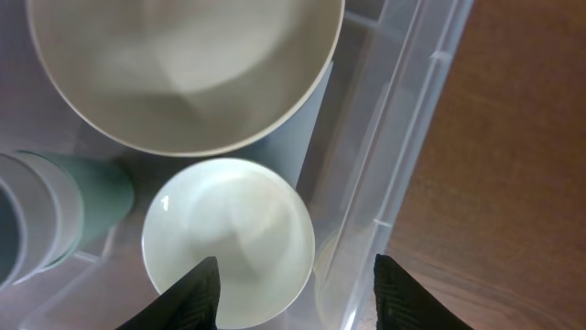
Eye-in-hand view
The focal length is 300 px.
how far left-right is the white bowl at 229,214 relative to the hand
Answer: left: 5 cm
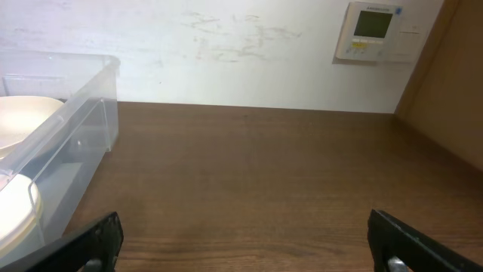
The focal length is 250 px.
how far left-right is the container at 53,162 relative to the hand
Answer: left: 18 cm
